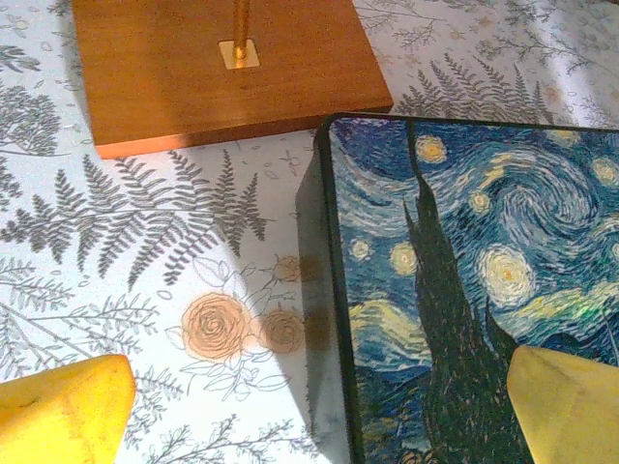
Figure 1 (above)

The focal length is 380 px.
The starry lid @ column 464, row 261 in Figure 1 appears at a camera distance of 0.18 m.
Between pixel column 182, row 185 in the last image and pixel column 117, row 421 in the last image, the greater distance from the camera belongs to pixel column 182, row 185 in the last image.
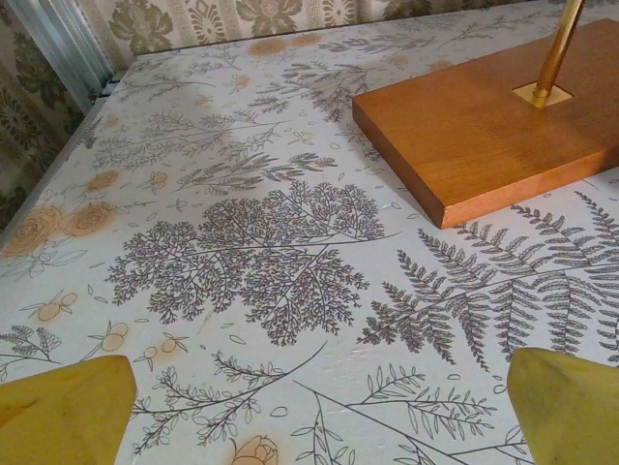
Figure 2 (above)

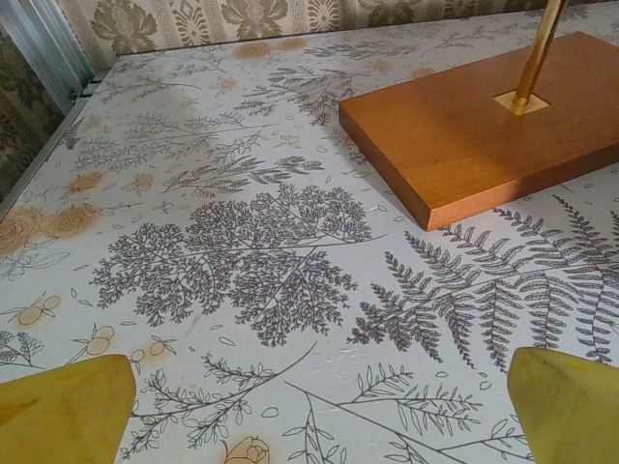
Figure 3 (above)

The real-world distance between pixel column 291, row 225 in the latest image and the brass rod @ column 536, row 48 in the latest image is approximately 0.18 m.
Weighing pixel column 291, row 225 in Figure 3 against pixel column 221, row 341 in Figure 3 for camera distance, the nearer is pixel column 221, row 341 in Figure 3.
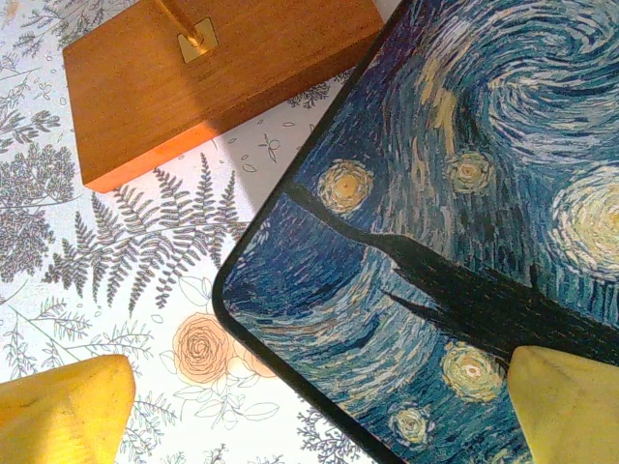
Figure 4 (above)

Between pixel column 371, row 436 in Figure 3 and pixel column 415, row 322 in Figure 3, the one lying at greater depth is pixel column 415, row 322 in Figure 3.
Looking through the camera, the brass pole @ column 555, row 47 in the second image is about 0.21 m away.
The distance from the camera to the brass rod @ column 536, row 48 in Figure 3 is 0.22 m.
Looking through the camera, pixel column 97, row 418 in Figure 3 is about 0.08 m away.
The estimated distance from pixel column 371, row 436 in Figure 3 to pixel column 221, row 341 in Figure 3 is 0.08 m.
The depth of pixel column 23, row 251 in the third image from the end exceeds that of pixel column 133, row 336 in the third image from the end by 0.05 m.
